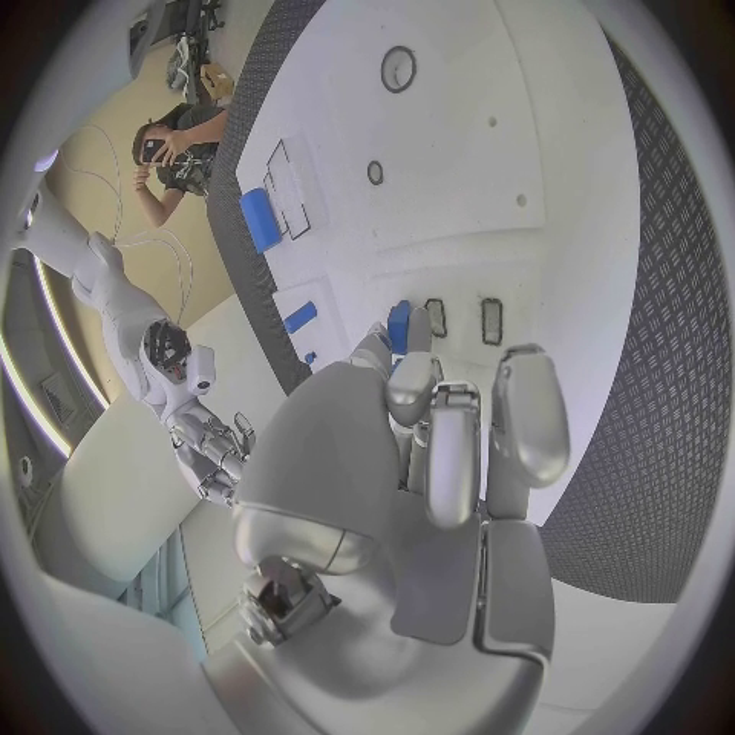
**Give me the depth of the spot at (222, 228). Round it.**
Approximately 0.37 m.

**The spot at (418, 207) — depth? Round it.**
Approximately 0.10 m.

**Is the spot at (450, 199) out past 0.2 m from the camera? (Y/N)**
N.

